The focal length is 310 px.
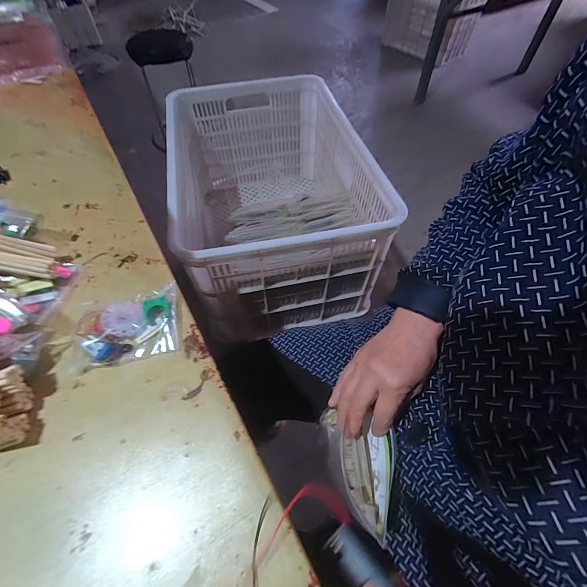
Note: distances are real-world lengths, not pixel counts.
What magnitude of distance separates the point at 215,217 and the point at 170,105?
0.310 m

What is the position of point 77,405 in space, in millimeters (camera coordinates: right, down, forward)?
(-192, 99, 276)

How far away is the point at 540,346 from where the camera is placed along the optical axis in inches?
7.46

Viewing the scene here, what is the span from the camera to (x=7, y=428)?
24.6 cm

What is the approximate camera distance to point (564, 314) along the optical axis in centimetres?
19.1

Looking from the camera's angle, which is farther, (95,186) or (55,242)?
(95,186)

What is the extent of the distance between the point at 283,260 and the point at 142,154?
4.799 feet

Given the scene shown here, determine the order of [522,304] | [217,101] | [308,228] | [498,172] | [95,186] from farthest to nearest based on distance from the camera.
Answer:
[217,101] → [308,228] → [95,186] → [498,172] → [522,304]

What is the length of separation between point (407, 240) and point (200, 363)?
1.219 m

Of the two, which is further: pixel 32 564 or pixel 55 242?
pixel 55 242

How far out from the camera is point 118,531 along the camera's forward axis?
0.744 feet

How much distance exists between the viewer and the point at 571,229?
206mm

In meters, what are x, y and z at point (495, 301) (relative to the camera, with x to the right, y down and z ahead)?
(0.141, 0.006, 0.217)

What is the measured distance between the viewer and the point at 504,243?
0.737 ft

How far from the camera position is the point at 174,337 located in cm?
30.6

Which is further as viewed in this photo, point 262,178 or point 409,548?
point 262,178

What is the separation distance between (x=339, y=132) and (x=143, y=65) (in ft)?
4.344

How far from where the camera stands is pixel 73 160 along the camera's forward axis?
0.478 meters

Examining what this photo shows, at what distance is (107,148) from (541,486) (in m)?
0.632

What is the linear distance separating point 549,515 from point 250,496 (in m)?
0.188

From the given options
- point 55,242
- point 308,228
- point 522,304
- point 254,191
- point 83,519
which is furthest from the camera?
point 254,191

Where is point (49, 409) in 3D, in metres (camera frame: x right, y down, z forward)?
(-0.215, 0.102, 0.274)

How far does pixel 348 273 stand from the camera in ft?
2.084
